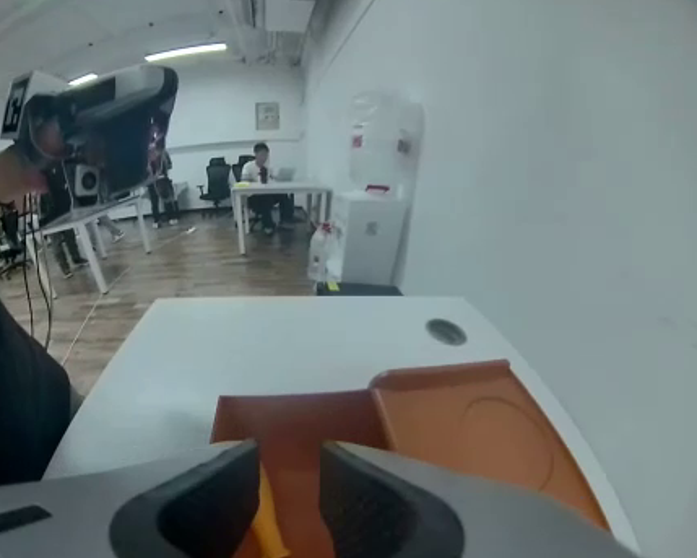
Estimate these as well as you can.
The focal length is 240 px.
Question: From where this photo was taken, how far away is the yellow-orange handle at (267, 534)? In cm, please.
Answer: The camera is 10.2cm from the yellow-orange handle at (267, 534).

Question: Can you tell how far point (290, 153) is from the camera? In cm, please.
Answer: I'd estimate 428.5cm.

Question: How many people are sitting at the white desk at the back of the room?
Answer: One

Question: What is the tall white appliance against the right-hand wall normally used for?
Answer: Dispensing drinking water

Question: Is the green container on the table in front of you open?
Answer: The container is open, but it is orange-brown rather than green.

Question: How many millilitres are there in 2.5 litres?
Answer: 2,500 millilitres

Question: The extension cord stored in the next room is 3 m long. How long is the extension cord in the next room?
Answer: 3 m

